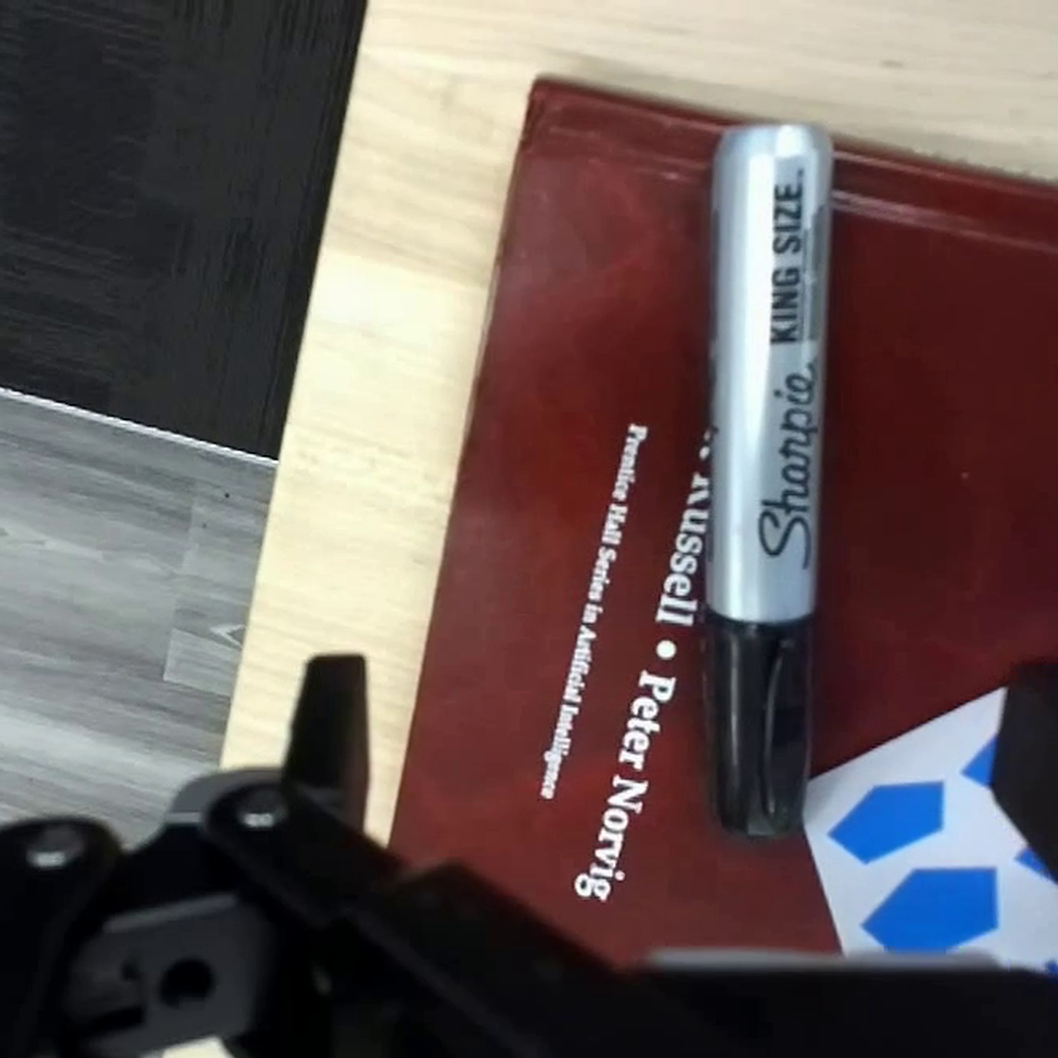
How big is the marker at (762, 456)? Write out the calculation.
True size ≈ 13.7 cm
Edges: (750, 834), (773, 125)
Apparent size = √((773 − 750)² + (834 − 125)²) = 709 px
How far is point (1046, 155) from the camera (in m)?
0.250
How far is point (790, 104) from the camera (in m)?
0.252
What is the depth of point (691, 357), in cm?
23.3
